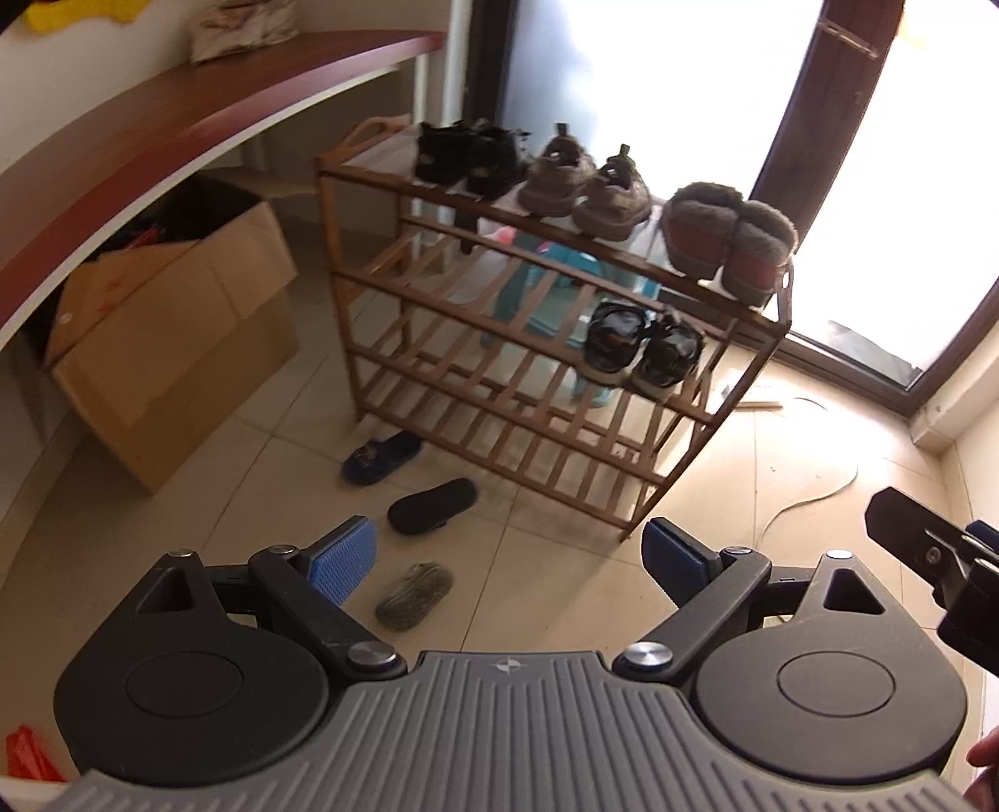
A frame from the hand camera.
Question: Poking the cardboard box at (168, 333) so it moves toward the image's vertical centre line: right or left side?
Answer: left

Question: If one sentence says the cardboard box at (168, 333) is not left of centre and another says the cardboard box at (168, 333) is not right of centre, which sentence is wrong, the first or the second?
Answer: the first

